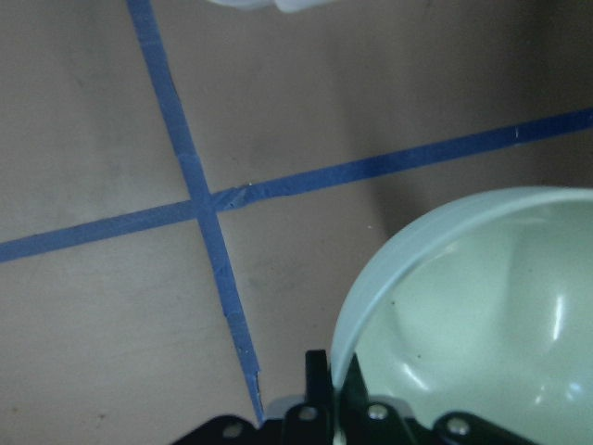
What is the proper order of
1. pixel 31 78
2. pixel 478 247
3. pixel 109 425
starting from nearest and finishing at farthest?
1. pixel 478 247
2. pixel 31 78
3. pixel 109 425

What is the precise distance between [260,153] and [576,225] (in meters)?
0.134

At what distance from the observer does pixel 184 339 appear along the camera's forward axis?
239mm

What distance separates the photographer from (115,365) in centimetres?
24.2

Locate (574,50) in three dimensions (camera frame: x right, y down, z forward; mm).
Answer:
(129, -80, 200)

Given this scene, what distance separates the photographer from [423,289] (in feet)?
0.573

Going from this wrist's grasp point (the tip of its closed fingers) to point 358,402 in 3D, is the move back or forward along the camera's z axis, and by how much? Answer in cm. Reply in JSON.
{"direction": "back", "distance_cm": 3.9}

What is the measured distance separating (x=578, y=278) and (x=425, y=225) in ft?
0.208

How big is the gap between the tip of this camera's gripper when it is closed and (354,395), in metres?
0.036

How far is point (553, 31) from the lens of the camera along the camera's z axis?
19.7 centimetres

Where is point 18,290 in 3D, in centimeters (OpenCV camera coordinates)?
(-14.7, 3.6, 22.6)

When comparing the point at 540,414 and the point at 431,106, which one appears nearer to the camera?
the point at 540,414

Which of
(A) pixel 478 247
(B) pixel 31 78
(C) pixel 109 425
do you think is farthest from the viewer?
(C) pixel 109 425

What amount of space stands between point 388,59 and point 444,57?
2.6cm

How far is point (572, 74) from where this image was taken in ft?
0.667

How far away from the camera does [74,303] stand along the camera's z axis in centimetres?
22.9

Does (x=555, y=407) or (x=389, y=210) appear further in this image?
(x=389, y=210)

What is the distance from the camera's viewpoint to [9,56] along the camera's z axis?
190mm

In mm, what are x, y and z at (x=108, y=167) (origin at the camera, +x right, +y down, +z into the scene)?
(-91, -27, 208)

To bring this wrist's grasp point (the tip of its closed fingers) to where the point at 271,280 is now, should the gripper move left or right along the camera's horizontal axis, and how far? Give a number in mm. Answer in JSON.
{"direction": "left", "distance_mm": 26}

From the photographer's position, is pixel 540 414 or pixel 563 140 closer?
pixel 540 414

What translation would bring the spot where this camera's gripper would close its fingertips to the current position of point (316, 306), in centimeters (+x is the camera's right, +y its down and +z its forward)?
(-0.2, -1.2, 7.6)

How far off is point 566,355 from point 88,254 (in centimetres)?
22.5

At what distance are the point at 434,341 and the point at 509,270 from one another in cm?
4.3

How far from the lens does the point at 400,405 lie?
0.558 ft

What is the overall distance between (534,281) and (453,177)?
6.7cm

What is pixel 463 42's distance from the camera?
197 mm
